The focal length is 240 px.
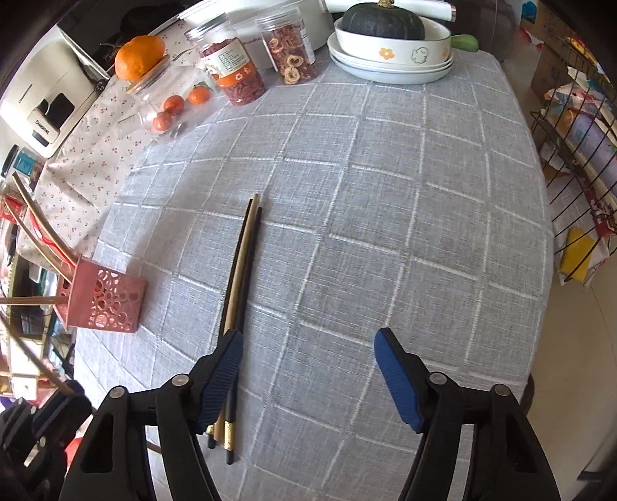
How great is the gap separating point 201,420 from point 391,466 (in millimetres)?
166

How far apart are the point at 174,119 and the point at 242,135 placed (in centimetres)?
19.8

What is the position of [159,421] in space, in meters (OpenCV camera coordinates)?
(-0.045, 0.045, 0.050)

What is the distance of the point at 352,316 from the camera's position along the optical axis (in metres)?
0.174

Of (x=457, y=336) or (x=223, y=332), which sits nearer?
(x=457, y=336)

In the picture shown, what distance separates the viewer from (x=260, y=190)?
221mm

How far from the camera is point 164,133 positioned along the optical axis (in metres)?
0.308

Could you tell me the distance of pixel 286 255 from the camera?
198 mm

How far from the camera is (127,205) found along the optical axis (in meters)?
0.288

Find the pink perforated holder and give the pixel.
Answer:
(103,297)

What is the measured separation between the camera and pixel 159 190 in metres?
0.269

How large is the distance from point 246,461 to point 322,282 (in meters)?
0.182

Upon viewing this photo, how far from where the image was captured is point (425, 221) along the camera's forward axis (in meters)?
0.176

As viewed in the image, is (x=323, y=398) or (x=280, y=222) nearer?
(x=323, y=398)

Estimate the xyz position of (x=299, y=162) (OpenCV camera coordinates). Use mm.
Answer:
(-10, -108, 218)

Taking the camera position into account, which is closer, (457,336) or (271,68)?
(457,336)

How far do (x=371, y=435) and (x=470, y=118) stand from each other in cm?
33.3

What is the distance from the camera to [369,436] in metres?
0.147

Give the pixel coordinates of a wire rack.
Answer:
(579, 153)
